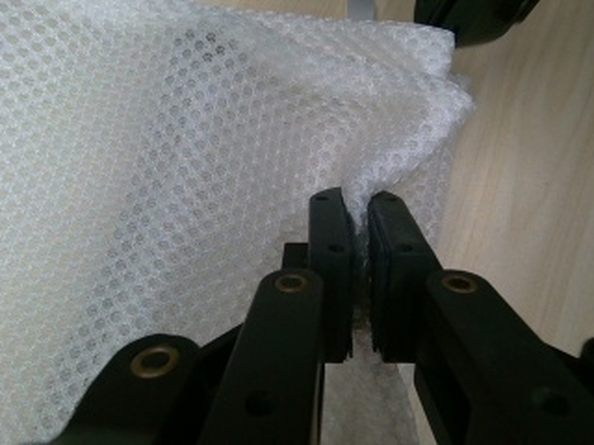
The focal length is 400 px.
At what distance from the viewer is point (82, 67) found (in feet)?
0.444

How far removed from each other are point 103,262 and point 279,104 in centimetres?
7.0

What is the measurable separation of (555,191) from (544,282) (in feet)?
0.109

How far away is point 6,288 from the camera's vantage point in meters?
0.133

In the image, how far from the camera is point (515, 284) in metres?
0.130

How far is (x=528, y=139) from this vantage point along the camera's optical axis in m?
0.141

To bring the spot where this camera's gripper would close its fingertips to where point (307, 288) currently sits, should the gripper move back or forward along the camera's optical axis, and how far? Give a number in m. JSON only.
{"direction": "back", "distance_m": 0.037}

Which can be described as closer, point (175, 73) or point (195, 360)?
point (195, 360)

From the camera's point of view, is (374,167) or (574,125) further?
(574,125)

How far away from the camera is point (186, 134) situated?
12.5 centimetres

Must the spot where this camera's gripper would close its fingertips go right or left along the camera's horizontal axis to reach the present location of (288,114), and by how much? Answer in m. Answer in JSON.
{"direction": "left", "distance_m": 0.020}

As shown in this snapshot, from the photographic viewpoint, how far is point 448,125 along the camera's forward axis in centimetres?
10.0

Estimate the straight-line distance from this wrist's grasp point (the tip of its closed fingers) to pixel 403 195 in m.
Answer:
0.016

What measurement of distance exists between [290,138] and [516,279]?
89 mm

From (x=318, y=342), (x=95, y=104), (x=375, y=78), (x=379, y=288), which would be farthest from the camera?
(x=95, y=104)

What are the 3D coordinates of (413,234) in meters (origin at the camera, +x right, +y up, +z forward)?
(0.025, -0.003, 0.084)

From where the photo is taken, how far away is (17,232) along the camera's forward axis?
0.446ft

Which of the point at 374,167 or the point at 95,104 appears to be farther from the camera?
the point at 95,104

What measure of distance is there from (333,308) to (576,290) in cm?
9.9

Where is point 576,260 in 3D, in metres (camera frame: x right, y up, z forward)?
(0.096, -0.013, 0.131)

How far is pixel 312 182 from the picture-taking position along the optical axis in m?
0.122

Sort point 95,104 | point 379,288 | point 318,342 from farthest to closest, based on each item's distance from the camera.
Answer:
point 95,104, point 379,288, point 318,342

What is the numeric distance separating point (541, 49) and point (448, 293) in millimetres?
131

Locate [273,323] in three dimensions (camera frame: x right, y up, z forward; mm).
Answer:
(-4, -16, 65)

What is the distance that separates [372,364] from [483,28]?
0.319ft

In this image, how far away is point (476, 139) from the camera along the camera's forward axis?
0.463 ft

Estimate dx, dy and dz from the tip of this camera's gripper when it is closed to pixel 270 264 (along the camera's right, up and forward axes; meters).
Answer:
(-0.025, -0.010, 0.008)
